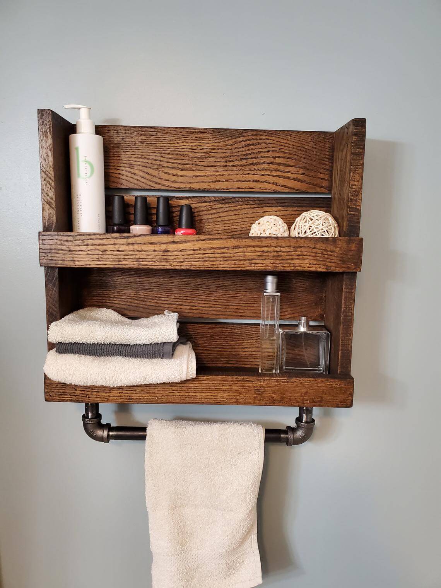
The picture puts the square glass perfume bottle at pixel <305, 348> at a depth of 77.5 centimetres.
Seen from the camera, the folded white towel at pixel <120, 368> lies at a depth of 69.7 centimetres.
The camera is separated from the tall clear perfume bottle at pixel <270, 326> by 77.6 centimetres.
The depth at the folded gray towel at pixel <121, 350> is 70.0 centimetres.
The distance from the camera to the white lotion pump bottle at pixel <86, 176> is 72.3 centimetres.
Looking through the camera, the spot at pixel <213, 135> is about 76.4 centimetres away.
